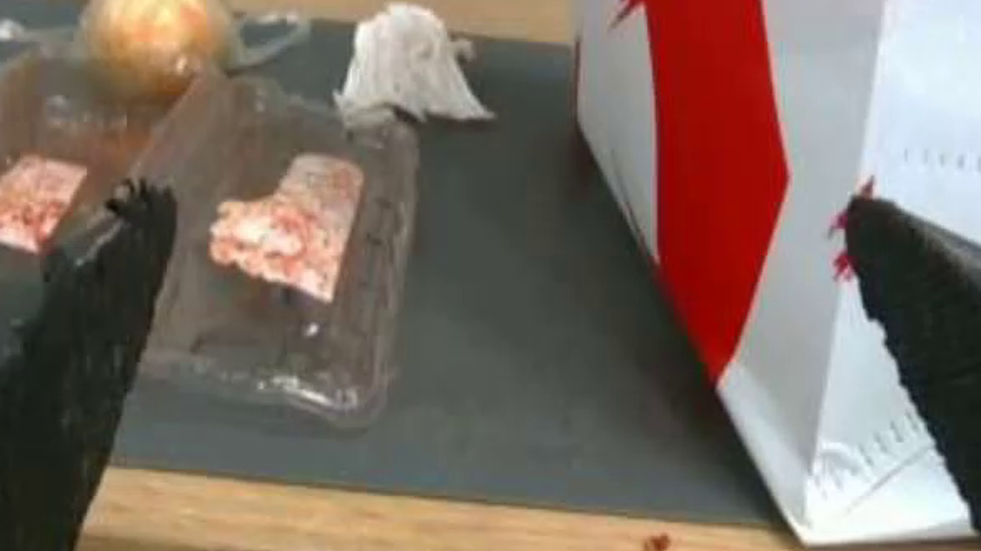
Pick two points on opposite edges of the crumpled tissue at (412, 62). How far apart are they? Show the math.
Actual size ≈ 7.5 cm
Endpoints: (412, 3), (413, 117)
Size in pixels = √((413 - 412)² + (117 - 3)²) = 114 px
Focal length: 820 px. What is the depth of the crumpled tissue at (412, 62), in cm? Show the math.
Distance from the camera = focal length · actual size / size in pixels = 820 · 7.5 / 114 = 53.9 cm
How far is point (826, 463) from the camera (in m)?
0.262
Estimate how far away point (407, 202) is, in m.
0.414
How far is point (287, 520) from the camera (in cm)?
26.2
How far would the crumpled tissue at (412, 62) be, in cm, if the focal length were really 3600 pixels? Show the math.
Distance from the camera = focal length · actual size / size in pixels = 3600 · 7.5 / 114 = 236.8 cm
